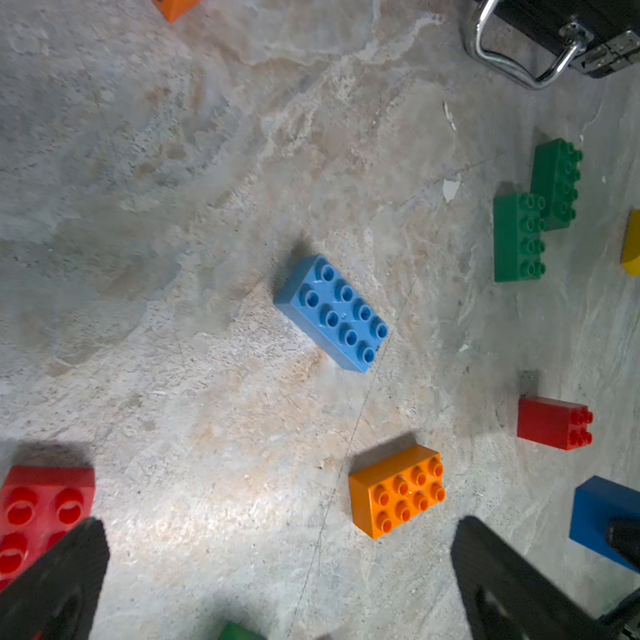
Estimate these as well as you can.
[request] How far left/right, up/down and in/out from the fingertips is the black briefcase, in centimetres?
[reply] 26.1 to the right, then 15.4 up, then 29.7 forward
[request] need to line the fingers up with the light blue brick at pixel <319, 301>, which way, left or right?
[reply] right
[request] how far is the light blue brick at pixel <319, 301> off the gripper line vertically in the hand cam
Answer in centimetres.
[reply] 1.5 up
[request] Advance the TCP 17 cm along its approach direction: would it remain short of the light blue brick at pixel <319, 301>?
[reply] no
